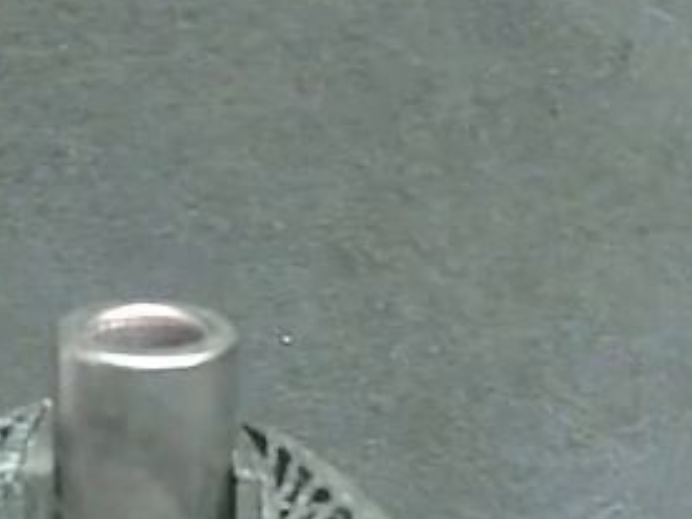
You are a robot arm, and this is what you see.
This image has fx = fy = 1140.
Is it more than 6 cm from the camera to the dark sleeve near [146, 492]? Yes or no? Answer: Yes.
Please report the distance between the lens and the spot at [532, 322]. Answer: The camera is separated from the spot at [532, 322] by 25.6 cm.
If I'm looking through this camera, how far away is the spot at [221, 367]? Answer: Along the camera's viewing axis, the spot at [221, 367] is 12.0 cm out.
